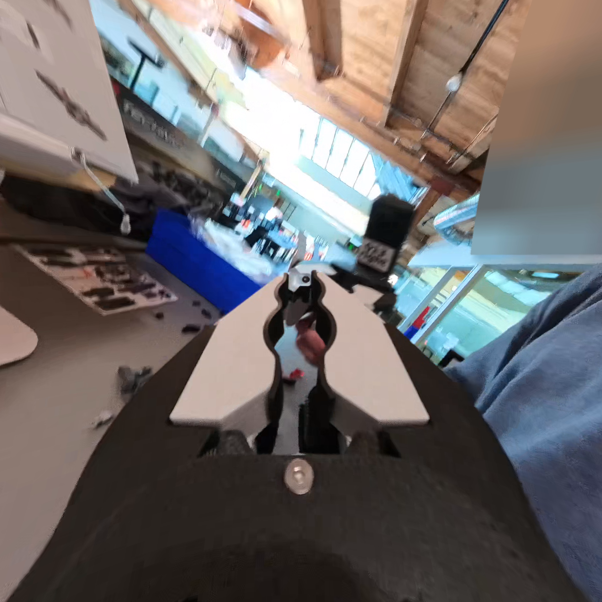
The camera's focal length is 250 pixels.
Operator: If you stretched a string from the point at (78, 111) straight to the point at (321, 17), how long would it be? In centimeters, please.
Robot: 435.2
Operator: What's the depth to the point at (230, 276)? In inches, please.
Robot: 20.0
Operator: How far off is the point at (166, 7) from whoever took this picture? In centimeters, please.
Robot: 381.4
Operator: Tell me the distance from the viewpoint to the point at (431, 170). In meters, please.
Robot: 3.795
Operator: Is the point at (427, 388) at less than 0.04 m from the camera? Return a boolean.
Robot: False
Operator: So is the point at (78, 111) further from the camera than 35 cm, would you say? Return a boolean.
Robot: False
